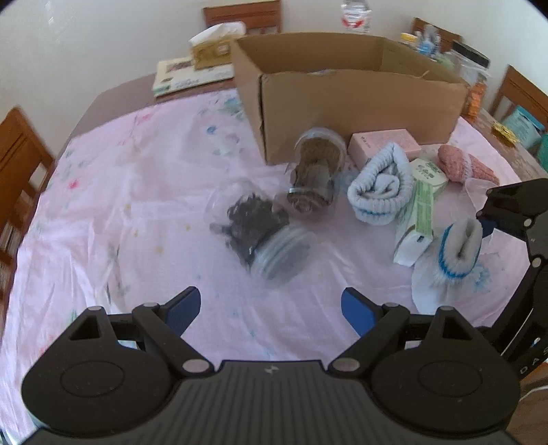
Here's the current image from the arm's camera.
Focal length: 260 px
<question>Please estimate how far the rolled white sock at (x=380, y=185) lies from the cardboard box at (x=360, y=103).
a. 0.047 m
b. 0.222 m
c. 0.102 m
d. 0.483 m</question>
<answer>c</answer>
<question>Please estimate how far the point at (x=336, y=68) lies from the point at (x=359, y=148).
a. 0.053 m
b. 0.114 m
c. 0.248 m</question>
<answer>c</answer>
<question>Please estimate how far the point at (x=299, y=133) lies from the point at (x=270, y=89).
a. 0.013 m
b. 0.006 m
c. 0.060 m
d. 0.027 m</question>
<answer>c</answer>
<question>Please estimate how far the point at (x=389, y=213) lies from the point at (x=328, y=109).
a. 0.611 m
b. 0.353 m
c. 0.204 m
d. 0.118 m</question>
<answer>d</answer>
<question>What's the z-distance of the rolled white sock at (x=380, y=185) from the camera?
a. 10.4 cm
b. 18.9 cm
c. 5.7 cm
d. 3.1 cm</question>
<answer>b</answer>
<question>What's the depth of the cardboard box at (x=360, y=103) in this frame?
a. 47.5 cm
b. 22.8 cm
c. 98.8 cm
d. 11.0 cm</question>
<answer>b</answer>
